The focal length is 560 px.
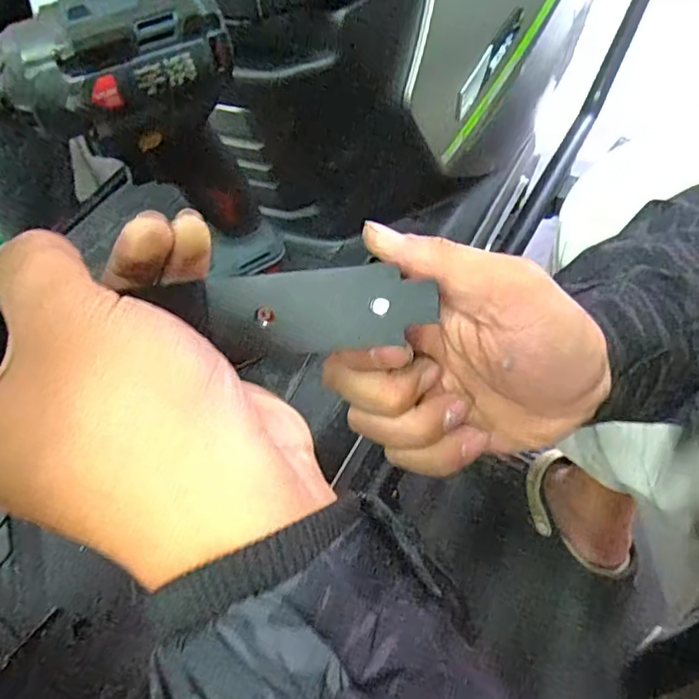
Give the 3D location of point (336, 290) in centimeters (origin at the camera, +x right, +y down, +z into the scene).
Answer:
(-0.5, -2.1, 20.4)

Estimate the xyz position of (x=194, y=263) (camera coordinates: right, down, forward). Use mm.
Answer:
(-57, -31, 204)

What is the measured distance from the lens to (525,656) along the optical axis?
0.682m

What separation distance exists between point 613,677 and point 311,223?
0.626 meters

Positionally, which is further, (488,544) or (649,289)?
(488,544)

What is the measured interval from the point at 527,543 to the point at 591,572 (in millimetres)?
82

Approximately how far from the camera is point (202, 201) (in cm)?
37.4

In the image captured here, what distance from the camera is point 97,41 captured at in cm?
26.7

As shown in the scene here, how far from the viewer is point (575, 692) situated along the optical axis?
0.654m

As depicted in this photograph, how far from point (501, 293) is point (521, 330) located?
1.7 cm

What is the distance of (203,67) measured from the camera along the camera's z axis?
0.971 ft

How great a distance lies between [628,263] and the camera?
271 mm

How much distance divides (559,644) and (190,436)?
0.712 meters

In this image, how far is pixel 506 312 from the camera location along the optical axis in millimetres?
220

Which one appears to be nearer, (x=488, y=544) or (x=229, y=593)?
(x=229, y=593)

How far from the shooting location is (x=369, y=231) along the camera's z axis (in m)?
0.222

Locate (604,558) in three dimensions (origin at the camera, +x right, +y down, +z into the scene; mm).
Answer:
(317, 260, 693)

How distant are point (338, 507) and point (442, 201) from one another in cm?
46.1

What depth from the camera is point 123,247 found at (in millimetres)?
186

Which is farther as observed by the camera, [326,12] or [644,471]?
[644,471]

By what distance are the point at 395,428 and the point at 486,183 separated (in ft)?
1.387

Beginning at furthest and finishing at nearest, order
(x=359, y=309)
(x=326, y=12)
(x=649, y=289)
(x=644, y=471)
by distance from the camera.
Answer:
(x=644, y=471) → (x=326, y=12) → (x=649, y=289) → (x=359, y=309)

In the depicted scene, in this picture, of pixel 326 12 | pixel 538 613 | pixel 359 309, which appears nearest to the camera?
pixel 359 309
